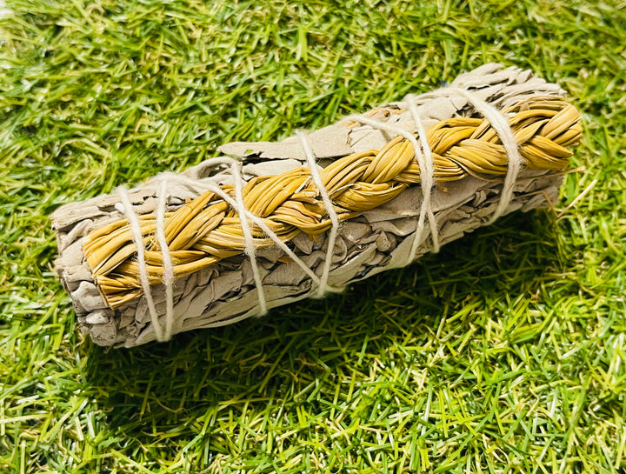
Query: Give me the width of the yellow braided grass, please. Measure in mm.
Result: 10 millimetres
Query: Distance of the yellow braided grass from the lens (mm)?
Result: 176 millimetres
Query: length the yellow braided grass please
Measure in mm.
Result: 100 millimetres
